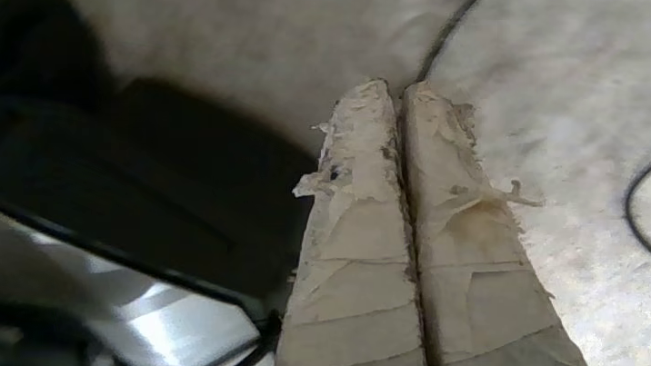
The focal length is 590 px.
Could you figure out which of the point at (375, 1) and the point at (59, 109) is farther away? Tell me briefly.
the point at (375, 1)

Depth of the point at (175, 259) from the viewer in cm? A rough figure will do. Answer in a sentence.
That's 33 cm.

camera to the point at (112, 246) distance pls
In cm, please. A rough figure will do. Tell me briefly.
31 cm from the camera.

